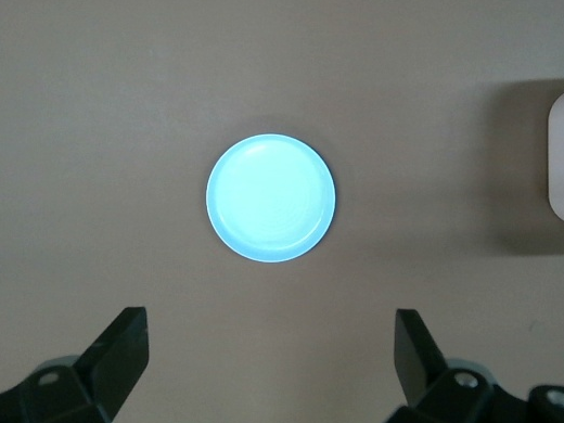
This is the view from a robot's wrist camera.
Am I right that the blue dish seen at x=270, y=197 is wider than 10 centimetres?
Yes.
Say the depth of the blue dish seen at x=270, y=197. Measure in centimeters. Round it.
62 centimetres.
